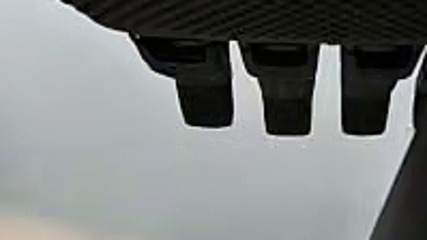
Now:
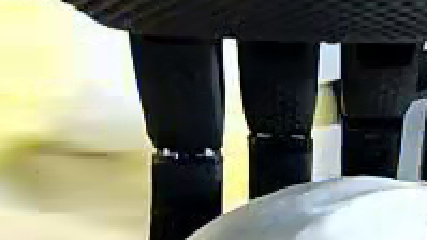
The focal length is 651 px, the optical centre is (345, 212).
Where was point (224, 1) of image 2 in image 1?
on the gripper
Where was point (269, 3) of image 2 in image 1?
on the gripper
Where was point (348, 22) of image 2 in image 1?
on the gripper
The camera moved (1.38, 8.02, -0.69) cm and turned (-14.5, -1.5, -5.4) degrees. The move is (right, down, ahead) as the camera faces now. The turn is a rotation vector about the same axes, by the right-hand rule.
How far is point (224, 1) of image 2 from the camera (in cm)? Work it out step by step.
In image 1: it moves with the camera, so can't triangulate
Estimated depth ≈ 7.1 cm
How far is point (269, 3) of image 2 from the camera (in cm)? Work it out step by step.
In image 1: it moves with the camera, so can't triangulate
Estimated depth ≈ 7.1 cm
